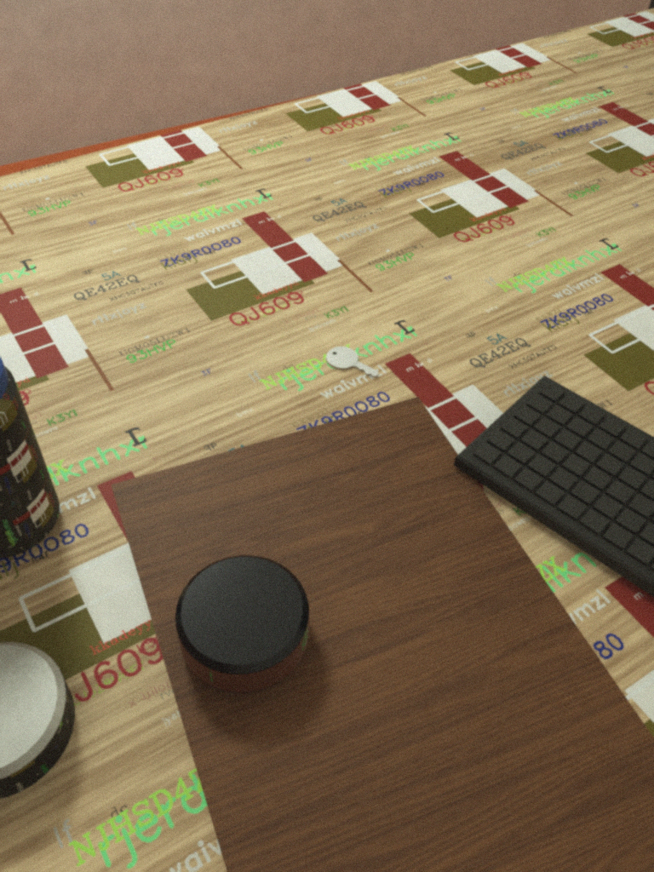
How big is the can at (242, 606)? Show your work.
True size: about 8.7 cm
Opposite edges: (242, 555), (242, 692)
Size in the image = 692 - 555 = 137 px
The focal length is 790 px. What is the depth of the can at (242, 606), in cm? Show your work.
Distance = focal length * true size / size in the image = 790 * 8.7 / 137 = 50.2 cm
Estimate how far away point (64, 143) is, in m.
2.597
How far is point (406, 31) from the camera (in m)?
2.958
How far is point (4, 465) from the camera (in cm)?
50.3
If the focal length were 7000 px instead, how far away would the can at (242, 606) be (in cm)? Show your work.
Distance = focal length * true size / size in the image = 7000 * 8.7 / 137 = 444.5 cm
